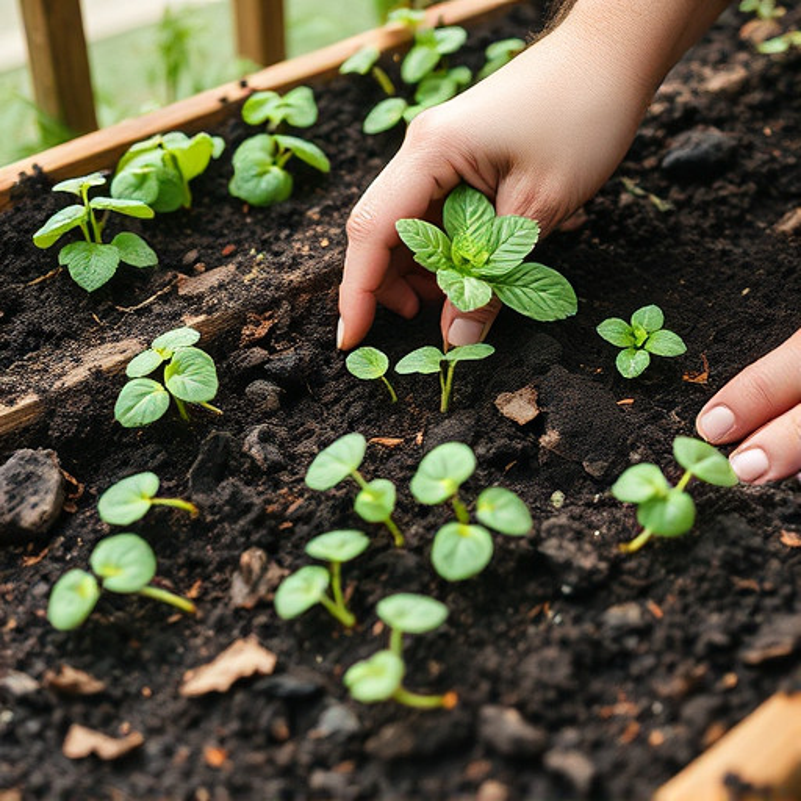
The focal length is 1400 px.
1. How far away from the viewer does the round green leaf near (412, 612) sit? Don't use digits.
Forty-three centimetres.
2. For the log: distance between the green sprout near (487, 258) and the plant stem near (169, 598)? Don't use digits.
Seventeen centimetres.
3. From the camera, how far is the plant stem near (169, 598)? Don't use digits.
Forty-six centimetres.
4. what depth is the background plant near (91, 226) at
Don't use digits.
Fifty-nine centimetres.
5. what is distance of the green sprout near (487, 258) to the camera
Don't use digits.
Fifty-two centimetres.
